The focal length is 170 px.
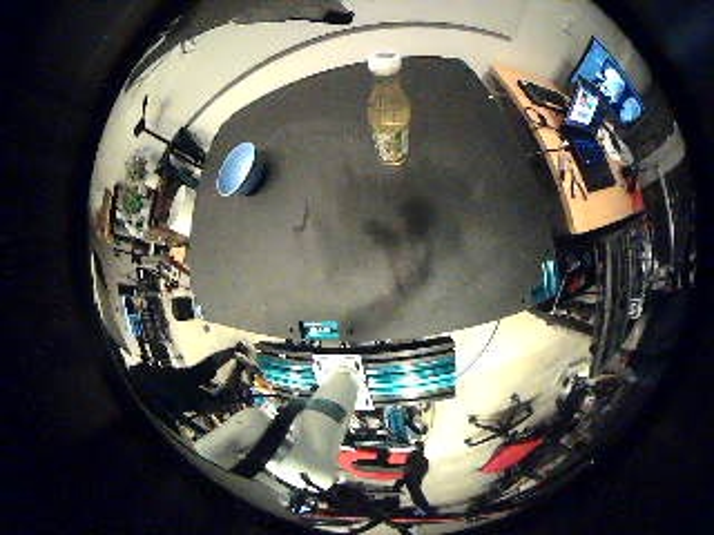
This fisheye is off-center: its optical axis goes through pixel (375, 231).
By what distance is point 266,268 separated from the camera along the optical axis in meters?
0.338

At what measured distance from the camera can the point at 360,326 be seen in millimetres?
296

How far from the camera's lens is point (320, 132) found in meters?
0.413

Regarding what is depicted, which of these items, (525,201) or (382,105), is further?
(525,201)

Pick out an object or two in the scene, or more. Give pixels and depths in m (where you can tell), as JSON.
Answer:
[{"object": "white cap", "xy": [384, 65]}, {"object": "dark table", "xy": [380, 246], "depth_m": 0.329}, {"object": "blue bowl", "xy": [237, 168], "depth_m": 0.381}]

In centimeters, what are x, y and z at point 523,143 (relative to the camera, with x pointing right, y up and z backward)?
(69.6, 43.0, -67.3)

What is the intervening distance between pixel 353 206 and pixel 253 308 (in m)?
0.354

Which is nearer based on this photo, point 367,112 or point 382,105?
point 382,105

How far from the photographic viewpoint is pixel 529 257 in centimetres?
29.6

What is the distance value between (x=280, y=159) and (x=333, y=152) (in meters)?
0.170

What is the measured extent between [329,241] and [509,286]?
1.251 ft

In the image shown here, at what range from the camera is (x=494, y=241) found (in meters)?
0.312

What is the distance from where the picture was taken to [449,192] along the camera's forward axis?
0.342 m

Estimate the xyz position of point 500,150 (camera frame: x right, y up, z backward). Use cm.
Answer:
(28.4, 19.3, -35.9)

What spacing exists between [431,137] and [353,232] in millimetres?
291

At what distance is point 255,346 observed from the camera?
38.7 centimetres

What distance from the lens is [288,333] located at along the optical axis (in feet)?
0.985

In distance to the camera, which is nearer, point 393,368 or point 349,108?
point 393,368
